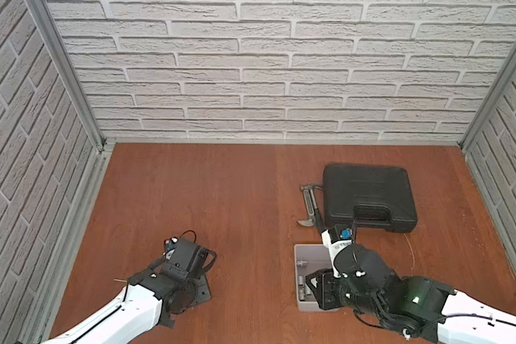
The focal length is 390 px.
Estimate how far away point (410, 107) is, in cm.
116.4
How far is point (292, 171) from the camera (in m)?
1.160
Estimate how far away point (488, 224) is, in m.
1.049
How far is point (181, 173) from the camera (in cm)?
115.8
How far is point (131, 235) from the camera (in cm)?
101.5
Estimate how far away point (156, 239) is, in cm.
101.3
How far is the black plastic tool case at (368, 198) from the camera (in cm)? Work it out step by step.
Opposite edges: (323, 195), (414, 200)
Actual size ~ 24.1 cm
Apparent size = sqrt((414 - 323)**2 + (200 - 195)**2) = 91 px
Distance = focal length * actual size / apparent size = 390 * 24.1 / 91 = 103.3 cm
